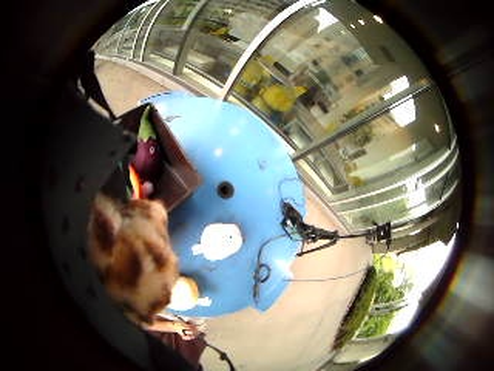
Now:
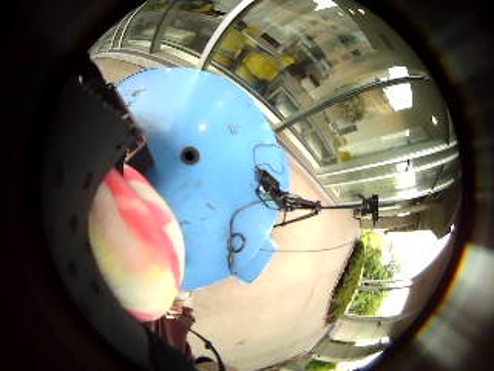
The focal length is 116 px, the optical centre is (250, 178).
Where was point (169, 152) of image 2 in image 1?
[206, 185]
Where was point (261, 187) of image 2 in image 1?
[289, 221]
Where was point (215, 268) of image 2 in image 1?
[240, 297]
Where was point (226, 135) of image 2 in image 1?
[256, 170]
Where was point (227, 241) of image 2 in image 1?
[254, 272]
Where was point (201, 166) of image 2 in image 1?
[235, 200]
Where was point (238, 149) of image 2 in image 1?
[266, 184]
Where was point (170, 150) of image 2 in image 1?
[208, 184]
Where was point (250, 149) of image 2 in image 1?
[276, 183]
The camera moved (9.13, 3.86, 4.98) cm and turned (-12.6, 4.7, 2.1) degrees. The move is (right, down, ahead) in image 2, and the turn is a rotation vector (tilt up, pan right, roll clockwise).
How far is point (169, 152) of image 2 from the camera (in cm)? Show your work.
Same point in image 1: (206, 185)
Lens distortion: too large to triangulate
Depth ≈ 38.7 cm
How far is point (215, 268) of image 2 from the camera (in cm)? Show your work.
Same point in image 1: (240, 297)
Lens distortion: too large to triangulate
Depth ≈ 37.7 cm
